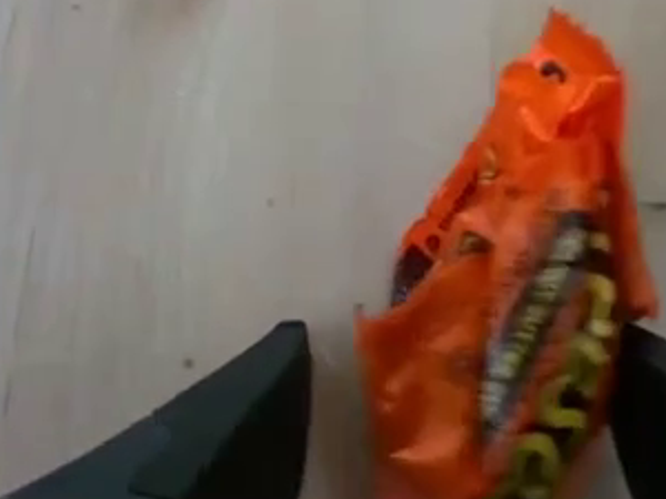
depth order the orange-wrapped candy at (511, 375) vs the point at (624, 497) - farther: point at (624, 497)
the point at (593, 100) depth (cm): 9
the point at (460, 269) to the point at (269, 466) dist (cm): 3
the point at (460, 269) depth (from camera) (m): 0.09
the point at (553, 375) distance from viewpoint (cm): 8
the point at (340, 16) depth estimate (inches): 5
